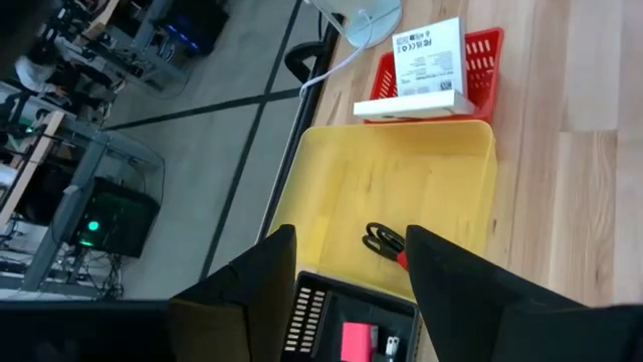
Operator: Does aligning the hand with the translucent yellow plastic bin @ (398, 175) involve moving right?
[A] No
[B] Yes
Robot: [B]
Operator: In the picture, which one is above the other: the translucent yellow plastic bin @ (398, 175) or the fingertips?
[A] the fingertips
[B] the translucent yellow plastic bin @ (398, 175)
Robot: [B]
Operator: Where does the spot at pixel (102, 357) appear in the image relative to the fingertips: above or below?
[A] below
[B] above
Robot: [A]
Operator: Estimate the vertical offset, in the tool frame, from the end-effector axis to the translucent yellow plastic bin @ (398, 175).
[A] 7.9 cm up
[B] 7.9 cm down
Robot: [B]
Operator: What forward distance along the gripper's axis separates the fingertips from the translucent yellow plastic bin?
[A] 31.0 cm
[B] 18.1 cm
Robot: [A]
